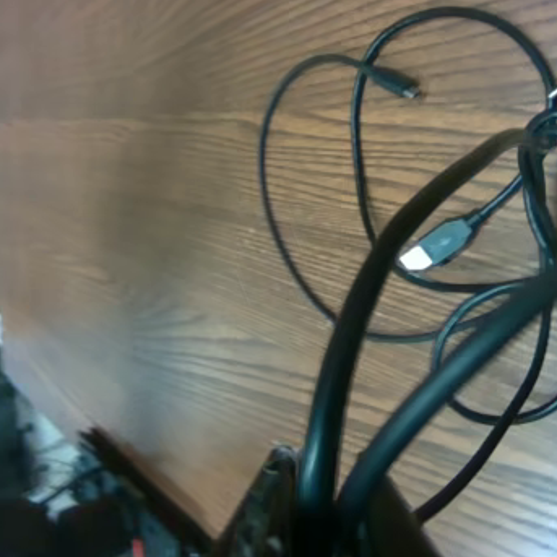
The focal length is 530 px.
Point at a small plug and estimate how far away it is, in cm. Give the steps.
Position in the image: (447, 239)
Endpoints: (408, 269), (480, 216)
Apparent span = sqrt((480 - 408)^2 + (269 - 216)^2) = 89 px
Real span ≈ 4.8 cm
Distance = focal length * real span / apparent span = 530 * 4.8 / 89 = 28.6 cm
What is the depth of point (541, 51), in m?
0.234
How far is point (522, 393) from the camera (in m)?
0.249
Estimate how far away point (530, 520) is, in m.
0.259
